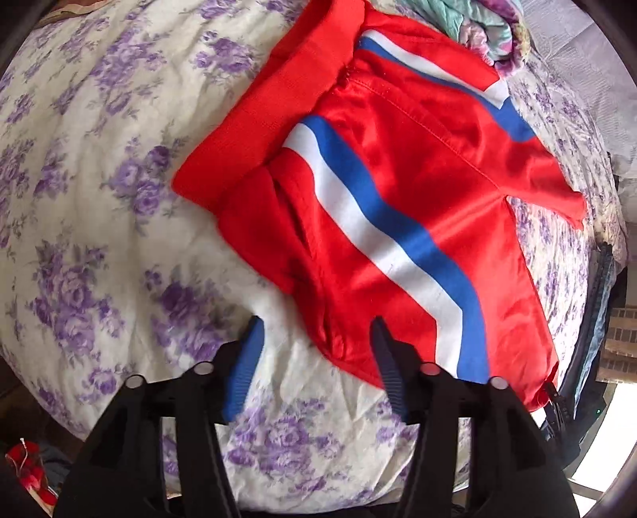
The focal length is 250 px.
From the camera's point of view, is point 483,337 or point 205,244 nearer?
point 205,244

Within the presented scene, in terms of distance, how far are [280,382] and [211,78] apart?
0.175 m

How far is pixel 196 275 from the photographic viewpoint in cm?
10.4

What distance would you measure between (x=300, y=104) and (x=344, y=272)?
9.3 centimetres

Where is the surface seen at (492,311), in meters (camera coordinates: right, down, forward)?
(0.129, 0.036, 0.141)

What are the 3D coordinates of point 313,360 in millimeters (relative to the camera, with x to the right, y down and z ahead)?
(-1, 50, 115)

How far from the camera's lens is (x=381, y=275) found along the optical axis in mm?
120

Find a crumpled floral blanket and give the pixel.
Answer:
(485,31)

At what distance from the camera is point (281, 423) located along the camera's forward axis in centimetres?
10.9

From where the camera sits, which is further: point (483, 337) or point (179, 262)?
point (483, 337)

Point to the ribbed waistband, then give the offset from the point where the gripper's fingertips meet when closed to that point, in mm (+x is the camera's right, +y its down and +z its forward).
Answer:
(259,132), offset (-27, -99, -24)

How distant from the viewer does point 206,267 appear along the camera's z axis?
0.106 m

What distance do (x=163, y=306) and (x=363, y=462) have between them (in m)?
0.149

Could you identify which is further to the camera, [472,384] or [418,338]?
[418,338]

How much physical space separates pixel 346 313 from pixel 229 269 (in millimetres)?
59

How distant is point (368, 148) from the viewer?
122mm

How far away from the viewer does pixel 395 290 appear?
121mm

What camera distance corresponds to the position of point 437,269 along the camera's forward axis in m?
0.126

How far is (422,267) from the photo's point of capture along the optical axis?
12.4cm
